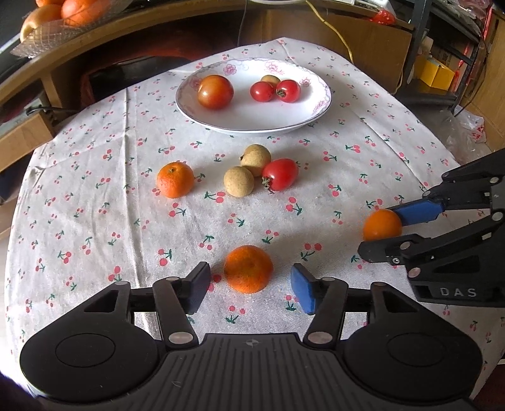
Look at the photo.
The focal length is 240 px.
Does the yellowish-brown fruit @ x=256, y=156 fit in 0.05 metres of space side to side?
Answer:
yes
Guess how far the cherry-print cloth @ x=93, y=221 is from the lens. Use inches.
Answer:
7.5 inches
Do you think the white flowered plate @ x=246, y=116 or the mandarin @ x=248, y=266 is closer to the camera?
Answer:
the mandarin
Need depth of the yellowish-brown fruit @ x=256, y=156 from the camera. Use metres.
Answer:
0.199 metres
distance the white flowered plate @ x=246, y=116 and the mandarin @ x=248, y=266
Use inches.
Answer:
7.3 inches
